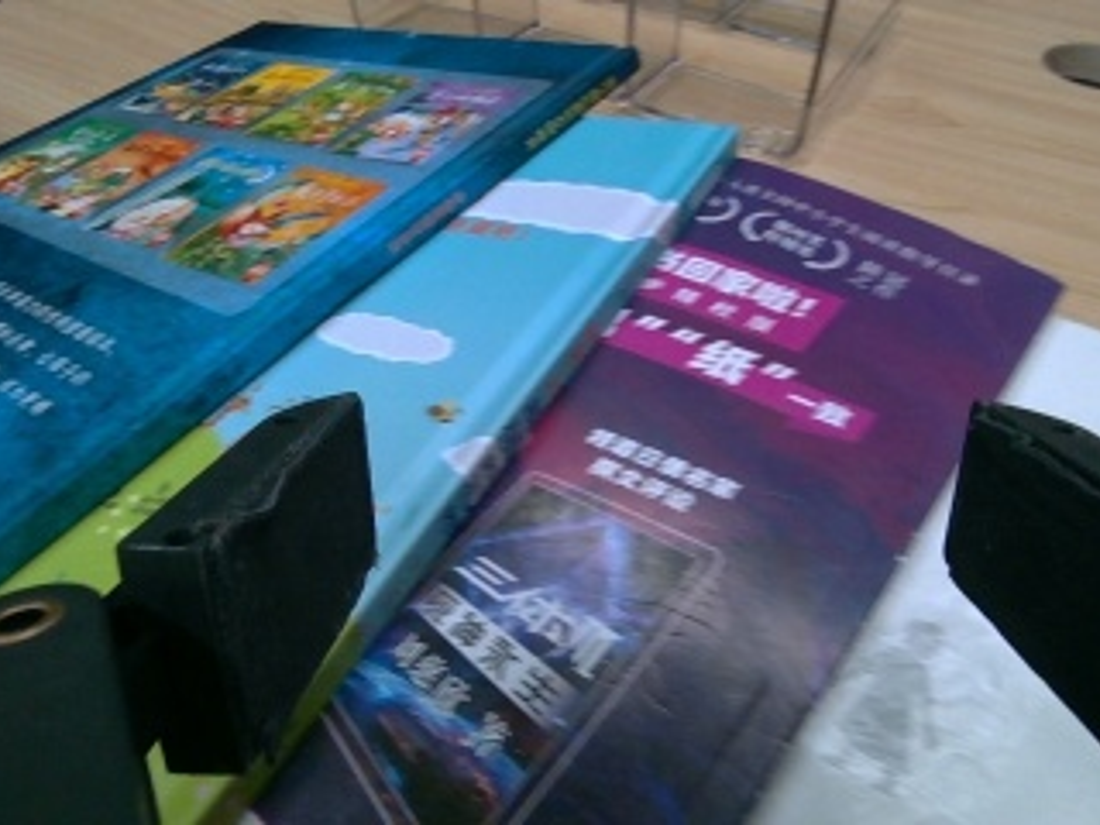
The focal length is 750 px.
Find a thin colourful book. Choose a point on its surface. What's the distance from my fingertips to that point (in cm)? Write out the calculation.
Where the fingertips would meet: at (655, 455), depth ≈ 11.2 cm
Thin colourful book: at (586, 685), depth ≈ 12.2 cm
Ahead = object depth - fingertip depth = 12.2 - 11.2 = 1.0 cm
Right of the fingertips ≈ -1.1 cm
Down from the fingertips ≈ 3.8 cm
Distance = √(ahead² + right² + down²) = √(1.0² + (-1.1)² + 3.8²) = 4.1 cm
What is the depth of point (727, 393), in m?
0.16
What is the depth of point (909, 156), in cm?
30.7
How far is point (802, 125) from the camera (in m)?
0.29
